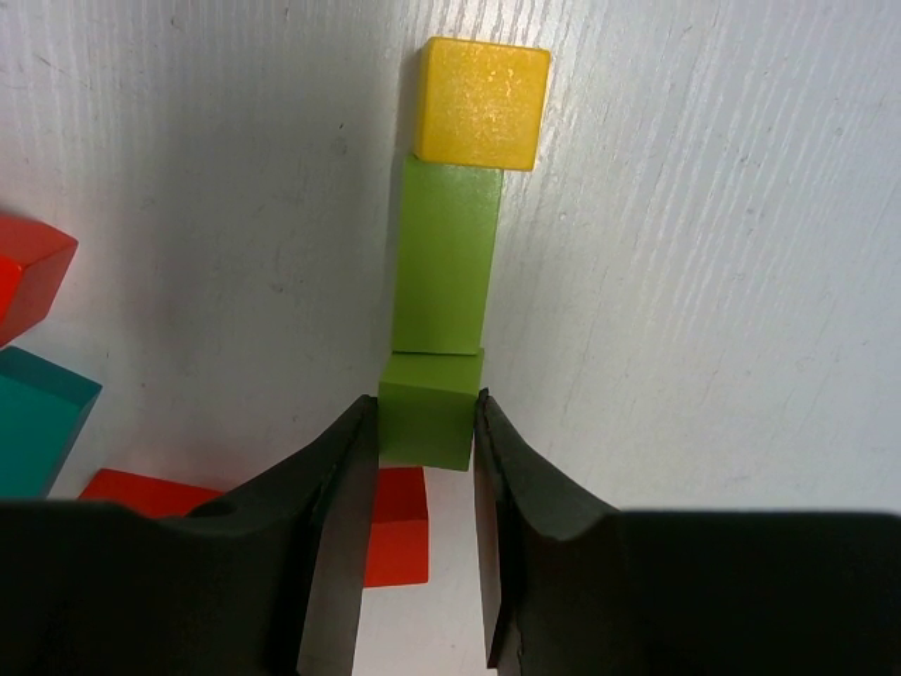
**If the yellow cube at (480, 88) stays put, which way does the green cube at (48, 400) go to reach it, right or left?**
right

**What direction should the gripper shift laterally to get farther from the red block at (35, 252)?**
right

**In the image, to move the yellow cube at (480, 88) to the red block at (35, 252), is the direction down or up?**
down

